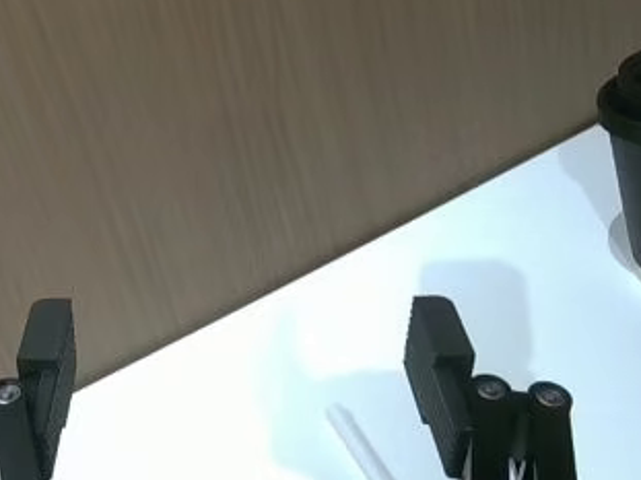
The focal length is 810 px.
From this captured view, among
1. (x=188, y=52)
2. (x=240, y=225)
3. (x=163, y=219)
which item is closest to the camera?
(x=188, y=52)

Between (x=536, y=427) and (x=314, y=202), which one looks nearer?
(x=536, y=427)

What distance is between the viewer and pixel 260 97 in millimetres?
425

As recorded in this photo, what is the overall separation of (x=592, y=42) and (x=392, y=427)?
31.0 cm

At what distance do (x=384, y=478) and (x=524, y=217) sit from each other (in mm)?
201

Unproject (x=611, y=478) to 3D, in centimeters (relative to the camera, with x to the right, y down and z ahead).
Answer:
(10.7, 8.9, 33.1)

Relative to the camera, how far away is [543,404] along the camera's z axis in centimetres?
16.5

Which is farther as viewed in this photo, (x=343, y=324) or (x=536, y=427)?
(x=343, y=324)

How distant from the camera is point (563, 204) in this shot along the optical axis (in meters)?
0.49

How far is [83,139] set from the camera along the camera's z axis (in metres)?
0.38

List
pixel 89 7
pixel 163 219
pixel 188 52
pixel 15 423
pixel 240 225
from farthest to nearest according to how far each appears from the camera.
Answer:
pixel 240 225 > pixel 163 219 > pixel 188 52 > pixel 89 7 > pixel 15 423

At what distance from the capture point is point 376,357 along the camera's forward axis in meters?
0.41

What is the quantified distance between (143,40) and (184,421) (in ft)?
0.61

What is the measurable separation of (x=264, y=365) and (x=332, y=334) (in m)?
0.04

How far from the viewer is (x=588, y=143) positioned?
0.55 meters

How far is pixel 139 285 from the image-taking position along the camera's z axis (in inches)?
16.84

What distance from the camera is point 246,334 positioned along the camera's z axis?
0.45m

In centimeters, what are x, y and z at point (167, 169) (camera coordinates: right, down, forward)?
(-7.9, -3.6, 41.1)

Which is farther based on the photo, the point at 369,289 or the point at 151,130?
the point at 369,289

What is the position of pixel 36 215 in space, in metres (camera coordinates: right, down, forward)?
(-0.138, -0.012, 0.381)

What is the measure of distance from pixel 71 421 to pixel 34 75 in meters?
0.18

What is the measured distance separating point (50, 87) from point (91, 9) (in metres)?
0.04

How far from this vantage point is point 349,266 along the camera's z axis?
48.1cm
